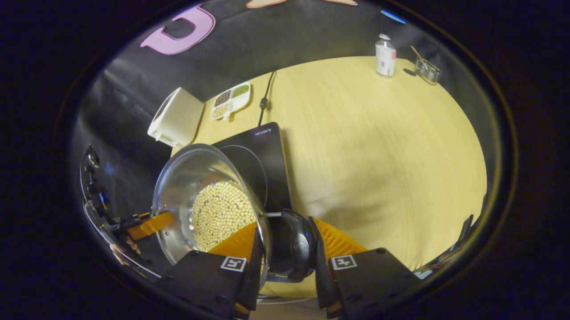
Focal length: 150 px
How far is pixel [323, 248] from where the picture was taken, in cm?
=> Looks like 8.4 centimeters.
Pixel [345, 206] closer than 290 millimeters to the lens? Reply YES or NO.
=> YES
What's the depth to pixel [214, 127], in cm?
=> 41.9 centimeters.
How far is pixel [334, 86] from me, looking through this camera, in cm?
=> It's roughly 32.3 centimeters from the lens.
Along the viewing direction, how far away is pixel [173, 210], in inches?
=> Close to 8.1 inches.
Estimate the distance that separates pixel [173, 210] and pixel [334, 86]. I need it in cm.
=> About 51.2 centimeters apart.
